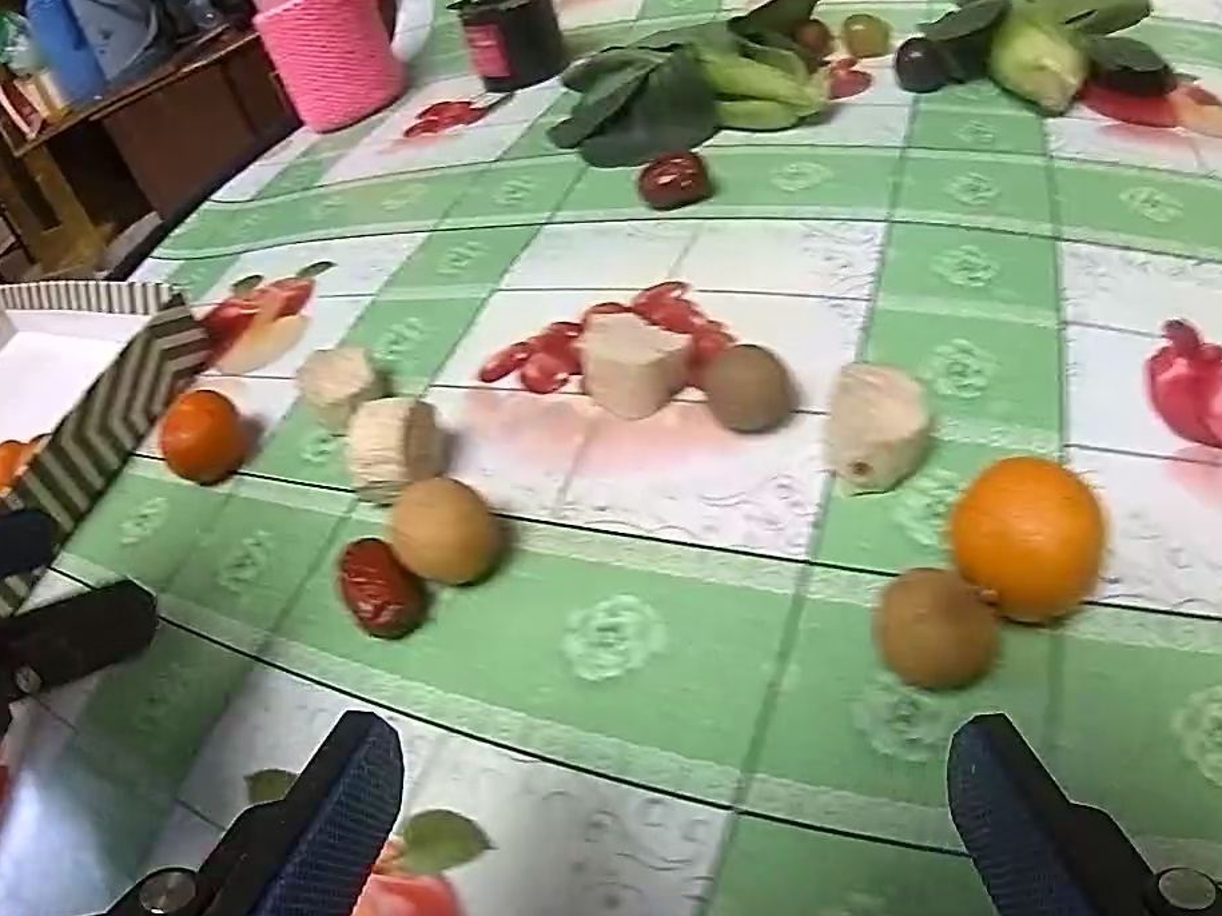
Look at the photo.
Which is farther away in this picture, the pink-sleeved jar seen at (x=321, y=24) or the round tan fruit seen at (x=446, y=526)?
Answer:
The pink-sleeved jar.
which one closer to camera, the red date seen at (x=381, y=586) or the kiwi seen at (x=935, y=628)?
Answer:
The kiwi.
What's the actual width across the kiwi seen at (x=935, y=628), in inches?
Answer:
0.9 in.
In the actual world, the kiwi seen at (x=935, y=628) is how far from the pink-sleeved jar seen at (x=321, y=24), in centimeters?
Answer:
50.6 cm.
